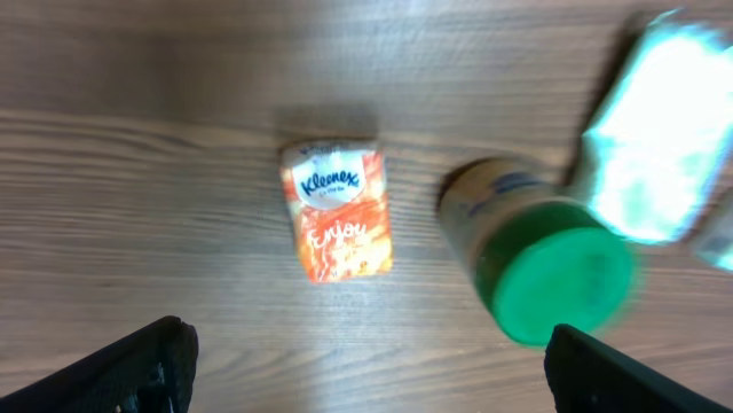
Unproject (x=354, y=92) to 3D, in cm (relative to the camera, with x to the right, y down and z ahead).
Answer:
(-0.7, -6.0, 19.4)

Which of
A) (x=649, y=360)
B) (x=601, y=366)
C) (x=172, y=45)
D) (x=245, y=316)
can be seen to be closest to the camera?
(x=601, y=366)

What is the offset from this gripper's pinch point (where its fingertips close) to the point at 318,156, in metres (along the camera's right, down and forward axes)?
(-0.022, -0.058, 0.079)

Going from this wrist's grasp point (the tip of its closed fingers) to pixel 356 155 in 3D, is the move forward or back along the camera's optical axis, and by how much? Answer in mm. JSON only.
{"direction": "forward", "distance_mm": 83}

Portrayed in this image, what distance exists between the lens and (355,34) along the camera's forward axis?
0.182 meters

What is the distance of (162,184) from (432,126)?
152 mm

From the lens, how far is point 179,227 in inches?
8.47

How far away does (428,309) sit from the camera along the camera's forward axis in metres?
0.268

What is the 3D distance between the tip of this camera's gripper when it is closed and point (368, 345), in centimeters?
19.4

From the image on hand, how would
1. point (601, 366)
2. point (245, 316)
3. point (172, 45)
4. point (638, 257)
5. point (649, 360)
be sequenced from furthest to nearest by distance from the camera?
point (649, 360) > point (638, 257) > point (245, 316) > point (172, 45) > point (601, 366)

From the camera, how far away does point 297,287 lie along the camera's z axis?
24.4 centimetres

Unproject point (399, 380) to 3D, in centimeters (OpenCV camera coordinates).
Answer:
(2.5, 13.9, 29.8)

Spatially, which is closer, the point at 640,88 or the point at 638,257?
the point at 640,88

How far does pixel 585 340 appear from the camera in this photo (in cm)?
8.1

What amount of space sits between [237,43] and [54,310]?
0.661 feet

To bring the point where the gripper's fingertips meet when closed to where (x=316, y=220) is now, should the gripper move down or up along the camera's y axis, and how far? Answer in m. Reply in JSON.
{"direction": "up", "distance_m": 0.027}

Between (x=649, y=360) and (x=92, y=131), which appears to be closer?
(x=92, y=131)

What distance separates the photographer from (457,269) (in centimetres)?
25.5

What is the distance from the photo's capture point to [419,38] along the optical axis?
0.610 feet

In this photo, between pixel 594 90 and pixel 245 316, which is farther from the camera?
pixel 245 316

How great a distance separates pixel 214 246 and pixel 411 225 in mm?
121

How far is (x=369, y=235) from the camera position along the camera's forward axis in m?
0.204

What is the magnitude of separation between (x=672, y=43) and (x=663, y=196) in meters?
0.086

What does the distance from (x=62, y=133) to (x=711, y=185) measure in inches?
15.42

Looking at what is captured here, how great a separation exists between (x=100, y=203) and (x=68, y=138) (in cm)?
3.7

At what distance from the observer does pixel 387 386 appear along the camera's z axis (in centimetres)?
29.9

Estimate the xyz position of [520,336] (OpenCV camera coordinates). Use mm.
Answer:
(69, 59, 168)
